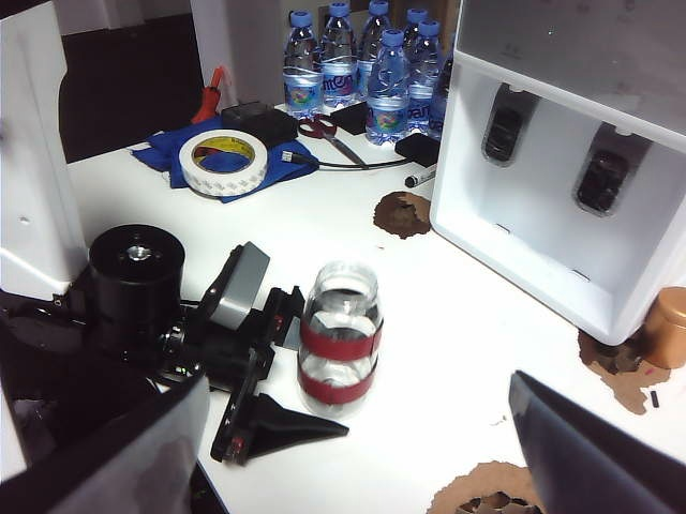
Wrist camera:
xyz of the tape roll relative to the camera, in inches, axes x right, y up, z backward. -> (-7.0, 3.7, -24.7)
